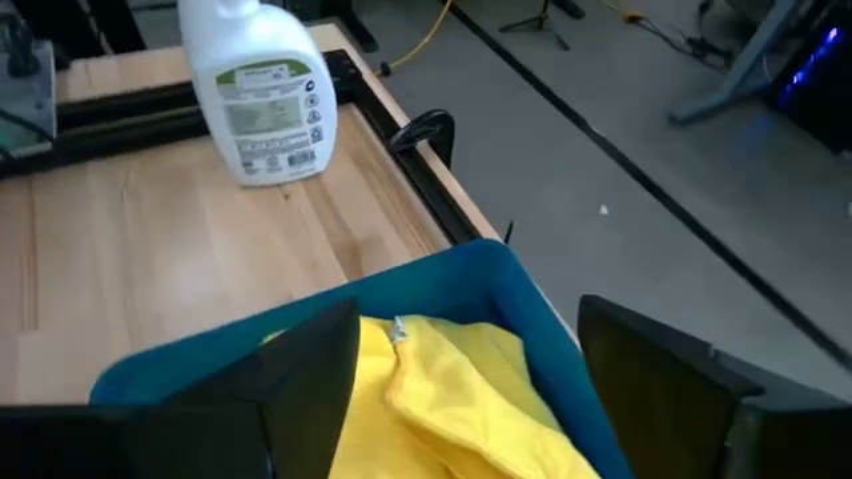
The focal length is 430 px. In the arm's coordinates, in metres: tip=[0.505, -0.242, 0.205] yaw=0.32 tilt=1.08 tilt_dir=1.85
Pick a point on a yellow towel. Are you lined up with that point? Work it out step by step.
Yellow towel: at (446, 391)
Spot straight below the gripper: (431, 459)
Offset right in the picture ≈ 0.006 m
Offset up in the picture ≈ 0.028 m
Picture right, in the arm's axes = (cos(yaw), sin(yaw)) = (cos(0.32), sin(0.32)) = (0.949, 0.315)
Picture up, in the arm's axes = (-sin(yaw), cos(yaw)) = (-0.315, 0.949)
Move = offset right · picture right + offset up · picture up = 0.006 · (0.949, 0.315) + 0.028 · (-0.315, 0.949) = (-0.003, 0.028) m
Target = tip + move = (0.505, -0.242) + (-0.003, 0.028) = (0.502, -0.214) m
Length of the move = √((-0.003)² + 0.028²) = 0.028 m
Lined up (within 0.02 m)? 0.028 ≥ 0.02, so no
